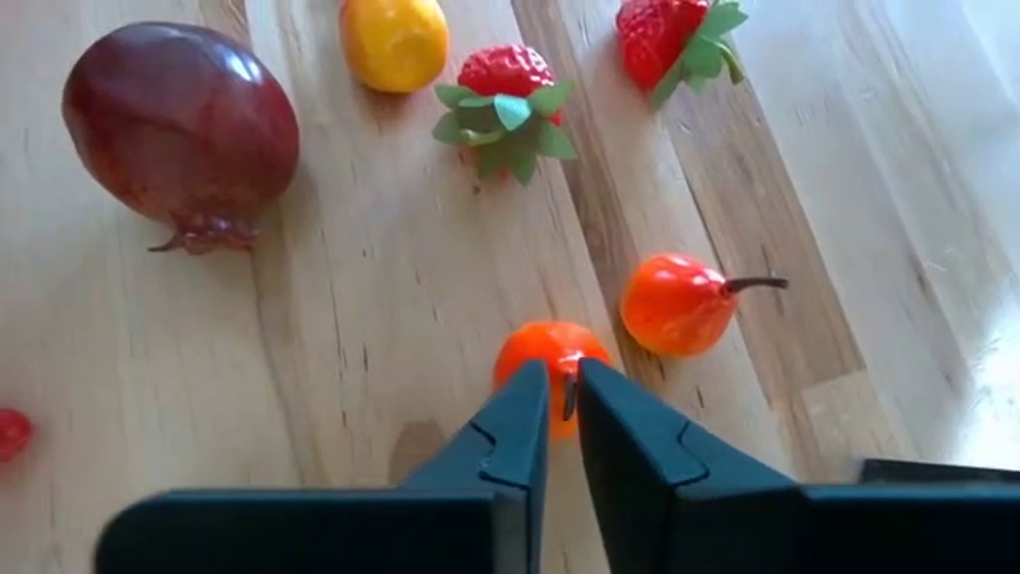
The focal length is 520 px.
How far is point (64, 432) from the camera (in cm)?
12.2
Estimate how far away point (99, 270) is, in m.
0.133
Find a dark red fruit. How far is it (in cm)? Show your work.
Position in the image: (180, 131)
Edge pixels: (112, 194), (266, 70)
Size in the image = sqrt((266 - 112)^2 + (194 - 70)^2) = 198 px
True size ≈ 4.4 cm
Depth = focal length * true size / size in the image = 520 * 4.4 / 198 = 11.6 cm
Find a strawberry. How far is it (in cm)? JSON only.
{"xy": [506, 90], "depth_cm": 14.4}
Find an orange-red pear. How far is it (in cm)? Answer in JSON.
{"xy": [681, 303], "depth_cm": 14.5}
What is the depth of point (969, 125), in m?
0.222
